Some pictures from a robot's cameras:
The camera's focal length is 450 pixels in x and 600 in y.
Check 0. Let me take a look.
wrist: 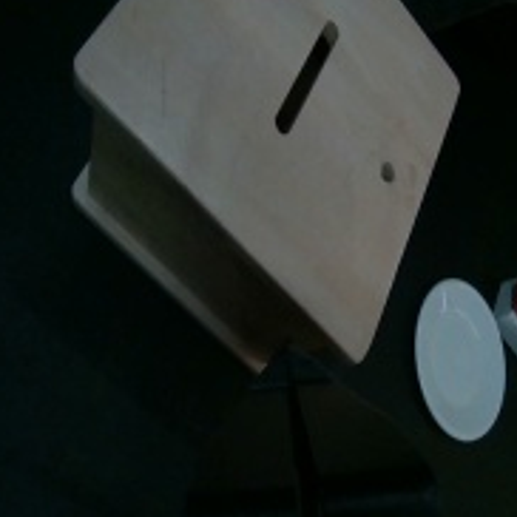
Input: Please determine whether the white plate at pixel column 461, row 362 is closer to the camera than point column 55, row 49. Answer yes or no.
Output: No
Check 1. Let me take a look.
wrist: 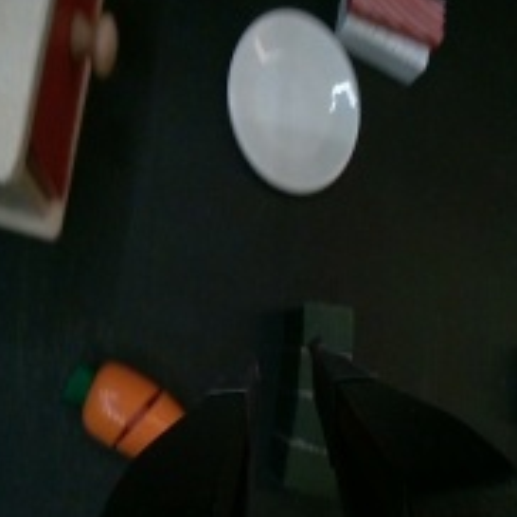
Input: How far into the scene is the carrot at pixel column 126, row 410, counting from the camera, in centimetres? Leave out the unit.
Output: 26.2
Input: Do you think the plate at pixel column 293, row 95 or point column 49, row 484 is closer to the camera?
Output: point column 49, row 484
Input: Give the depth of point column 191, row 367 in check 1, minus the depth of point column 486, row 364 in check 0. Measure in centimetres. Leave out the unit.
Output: -7.3
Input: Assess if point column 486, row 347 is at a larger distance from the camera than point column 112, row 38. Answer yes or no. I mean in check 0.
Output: Yes
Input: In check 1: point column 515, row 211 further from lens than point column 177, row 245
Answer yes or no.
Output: Yes
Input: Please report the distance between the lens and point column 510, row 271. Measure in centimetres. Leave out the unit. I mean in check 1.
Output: 38.4
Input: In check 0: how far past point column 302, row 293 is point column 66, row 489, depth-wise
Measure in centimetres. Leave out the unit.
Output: 6.0
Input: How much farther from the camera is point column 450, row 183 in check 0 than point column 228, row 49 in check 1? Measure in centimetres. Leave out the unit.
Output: 6.6
